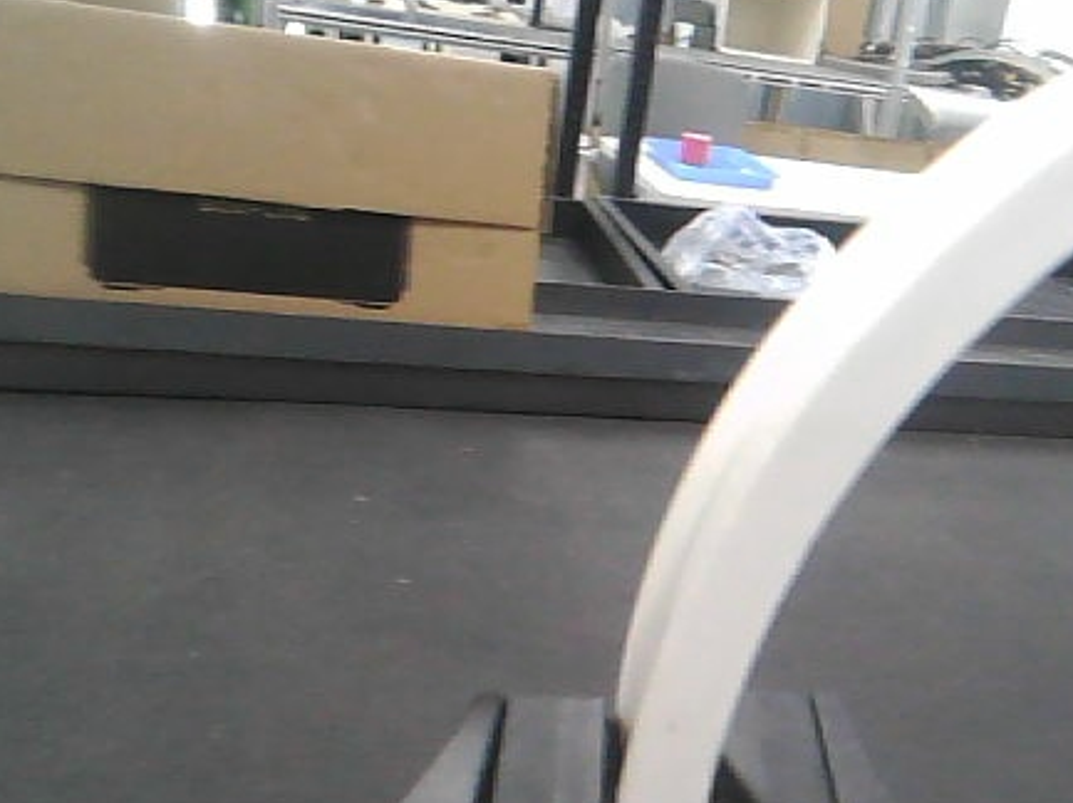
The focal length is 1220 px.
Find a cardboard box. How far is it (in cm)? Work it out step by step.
Position in the image: (377, 164)
Opposite edges: (210, 305), (238, 27)
Apparent size = √((238 − 210)² + (305 − 27)²) = 279 px
True size ≈ 21.4 cm
Depth = focal length × true size / apparent size = 1220 × 21.4 / 279 = 93.6 cm
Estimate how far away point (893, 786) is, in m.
0.668
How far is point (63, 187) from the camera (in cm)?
91.5
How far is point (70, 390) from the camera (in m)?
0.958
